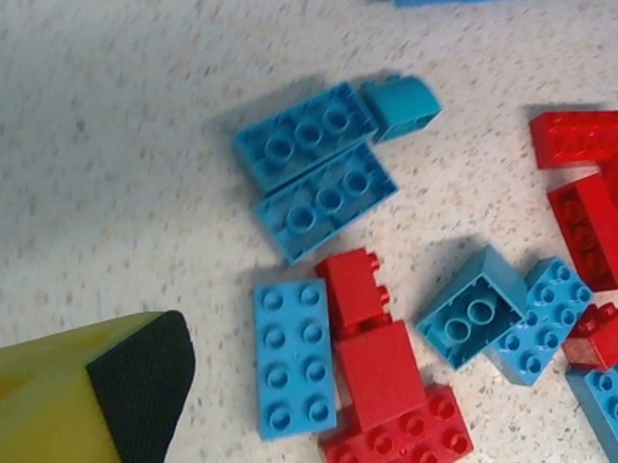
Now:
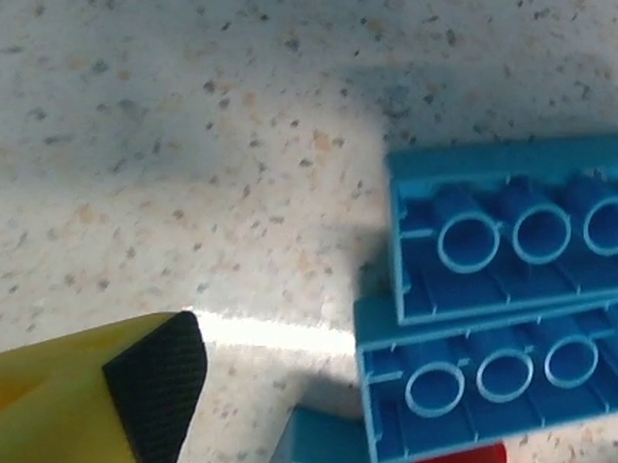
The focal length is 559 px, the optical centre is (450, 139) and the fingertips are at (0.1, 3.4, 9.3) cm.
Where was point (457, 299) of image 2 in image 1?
[287, 170]
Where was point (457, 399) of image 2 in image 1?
[314, 218]
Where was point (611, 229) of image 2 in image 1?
[338, 120]
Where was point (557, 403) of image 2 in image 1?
[361, 202]
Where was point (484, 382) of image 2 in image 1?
[322, 204]
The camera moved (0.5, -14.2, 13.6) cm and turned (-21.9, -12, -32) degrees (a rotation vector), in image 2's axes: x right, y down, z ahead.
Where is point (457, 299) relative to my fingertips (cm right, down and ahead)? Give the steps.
In image 1: (287, 170)
Lens distortion: small
Corrected for the turn = (287, 170) rotated by (21.9, 12, 32) degrees = (465, -102)
Disparity in y = -102 − 299 = -401 px
Pixels from centre = -102 − 139 = -241 px
Depth = (focal length × move down − pixels from centre × move ahead) ÷ disparity = (559 × (-14.2) − (-241) × 13.6) ÷ (-401) = (-7937.8 − (-3277.6)) ÷ (-401) = -4660.2 ÷ (-401) = 11.6 cm
Right of the camera = (x − centre x) × depth ÷ focal length = (457 − 450) × 11.6 ÷ 559 = 0.1 cm
Down from the camera = (y − centre y) × depth ÷ focal length = (299 − 139) × 11.6 ÷ 559 = 3.3 cm
From the fingertips = (right, down, depth) − fingertips = (0.1, 3.3, 11.6) − (0.1, 3.4, 9.3) = (0.0, -0.1, 2.3) cm
Between the fingers? no
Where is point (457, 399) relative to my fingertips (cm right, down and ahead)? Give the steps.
In image 1: (314, 218)
Lens distortion: small
Corrected for the turn = (314, 218) rotated by (21.9, 12, 32) degrees = (465, -41)
Disparity in y = -41 − 399 = -440 px
Pixels from centre = -41 − 139 = -180 px
Depth = (focal length × move down − pixels from centre × move ahead) ÷ disparity = (559 × (-14.2) − (-180) × 13.6) ÷ (-440) = (-7937.8 − (-2448)) ÷ (-440) = -5489.8 ÷ (-440) = 12.5 cm
Right of the camera = (x − centre x) × depth ÷ focal length = (457 − 450) × 12.5 ÷ 559 = 0.2 cm
Down from the camera = (y − centre y) × depth ÷ focal length = (399 − 139) × 12.5 ÷ 559 = 5.8 cm
From the fingertips = (right, down, depth) − fingertips = (0.2, 5.8, 12.5) − (0.1, 3.4, 9.3) = (0.1, 2.4, 3.2) cm
Between the fingers? no
